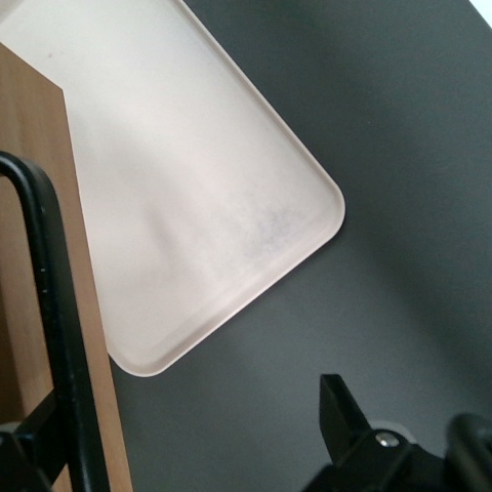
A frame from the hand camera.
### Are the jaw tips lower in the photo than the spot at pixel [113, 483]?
No.

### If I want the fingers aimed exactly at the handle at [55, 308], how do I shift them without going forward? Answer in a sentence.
The move is 0.039 meters to the left and 0.040 meters up.

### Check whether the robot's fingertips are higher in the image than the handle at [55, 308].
No.

